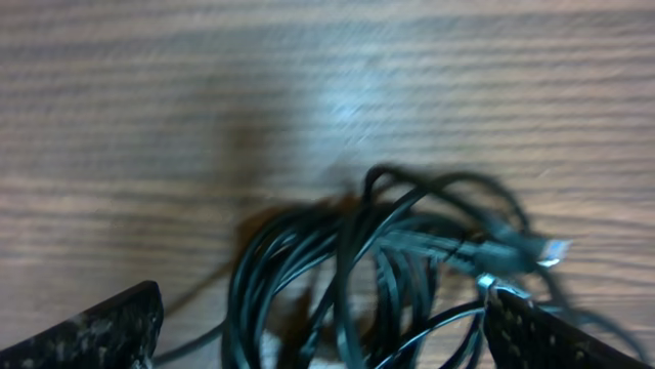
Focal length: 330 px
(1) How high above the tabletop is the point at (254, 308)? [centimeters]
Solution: 2.0
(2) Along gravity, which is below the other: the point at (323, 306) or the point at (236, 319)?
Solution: point at (323, 306)
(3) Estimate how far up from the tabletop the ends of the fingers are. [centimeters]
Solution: 6.0
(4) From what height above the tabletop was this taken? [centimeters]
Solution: 14.9
